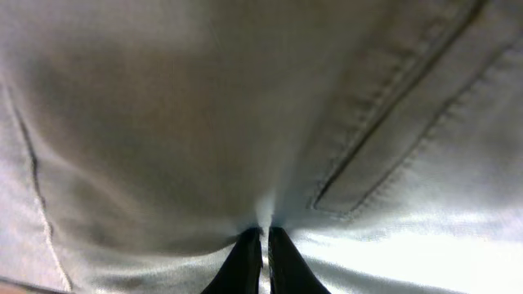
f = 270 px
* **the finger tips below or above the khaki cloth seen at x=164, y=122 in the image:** below
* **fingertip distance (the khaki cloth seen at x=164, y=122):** 5 cm
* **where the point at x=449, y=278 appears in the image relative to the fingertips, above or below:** below
